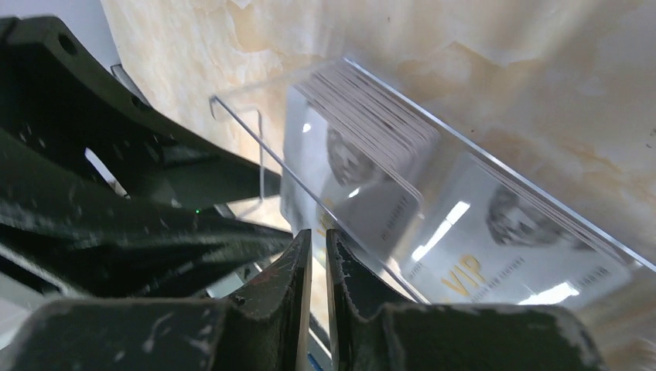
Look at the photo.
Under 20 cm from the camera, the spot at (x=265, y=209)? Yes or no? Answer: No.
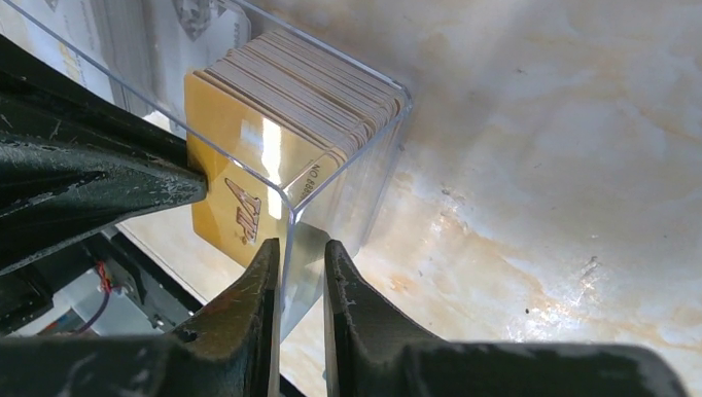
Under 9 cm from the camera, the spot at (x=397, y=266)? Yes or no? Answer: No.
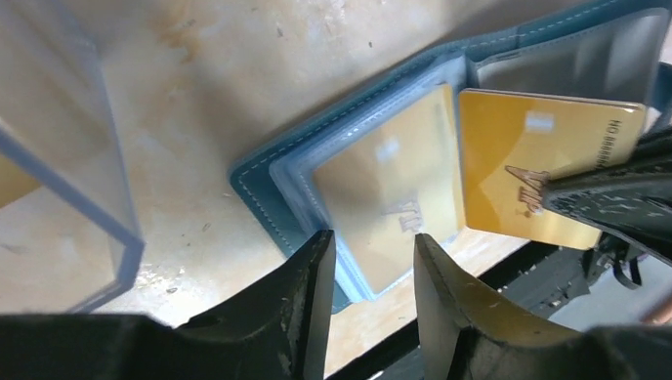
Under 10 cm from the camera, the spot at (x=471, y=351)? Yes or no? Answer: Yes.
